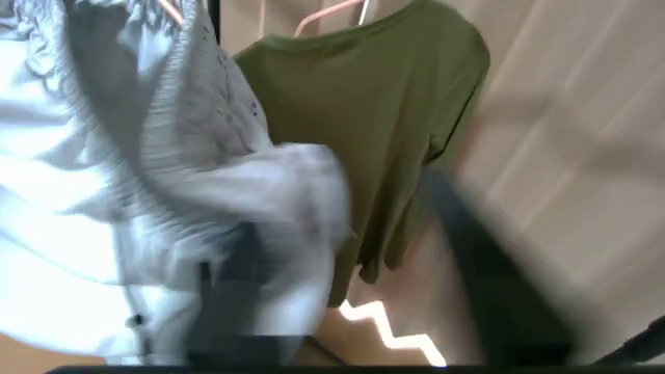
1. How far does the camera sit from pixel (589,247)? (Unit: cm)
62.0 cm
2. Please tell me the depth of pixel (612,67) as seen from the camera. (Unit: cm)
44.6 cm
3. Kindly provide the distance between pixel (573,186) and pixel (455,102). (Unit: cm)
24.5 cm
